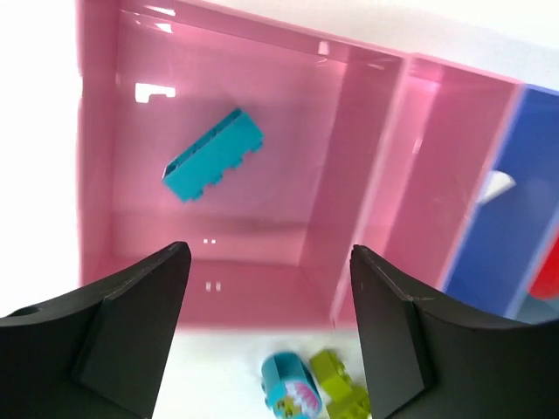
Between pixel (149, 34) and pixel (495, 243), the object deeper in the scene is pixel (495, 243).
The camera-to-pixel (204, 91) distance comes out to 21.6 centimetres.
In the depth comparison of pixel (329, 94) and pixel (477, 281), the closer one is pixel (329, 94).
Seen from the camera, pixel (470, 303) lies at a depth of 28.5 centimetres.
